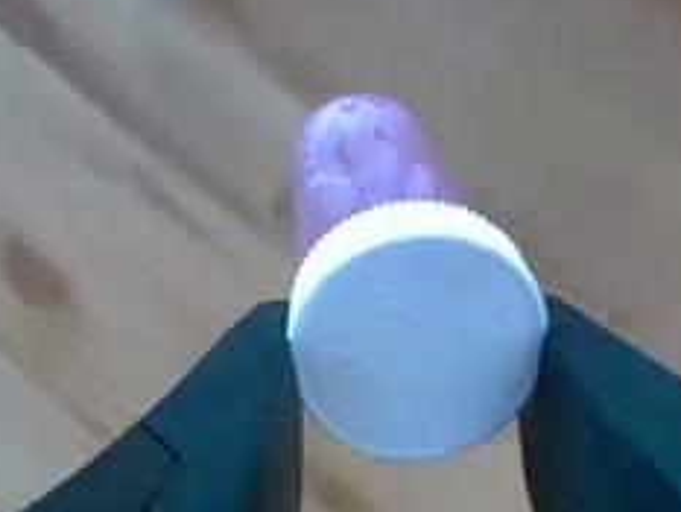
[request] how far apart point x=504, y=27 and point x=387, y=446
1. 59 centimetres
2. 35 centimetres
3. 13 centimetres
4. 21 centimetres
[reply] 4. 21 centimetres
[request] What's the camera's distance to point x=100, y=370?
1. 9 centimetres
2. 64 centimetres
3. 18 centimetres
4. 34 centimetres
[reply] 4. 34 centimetres
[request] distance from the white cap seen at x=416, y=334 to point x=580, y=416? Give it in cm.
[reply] 2 centimetres
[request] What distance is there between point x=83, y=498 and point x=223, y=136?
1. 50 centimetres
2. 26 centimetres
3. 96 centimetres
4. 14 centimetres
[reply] 2. 26 centimetres
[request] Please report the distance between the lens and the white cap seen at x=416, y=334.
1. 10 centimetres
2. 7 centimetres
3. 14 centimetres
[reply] 1. 10 centimetres
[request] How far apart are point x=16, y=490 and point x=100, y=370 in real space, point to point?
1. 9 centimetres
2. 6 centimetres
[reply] 2. 6 centimetres
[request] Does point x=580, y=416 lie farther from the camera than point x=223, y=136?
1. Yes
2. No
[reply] 2. No
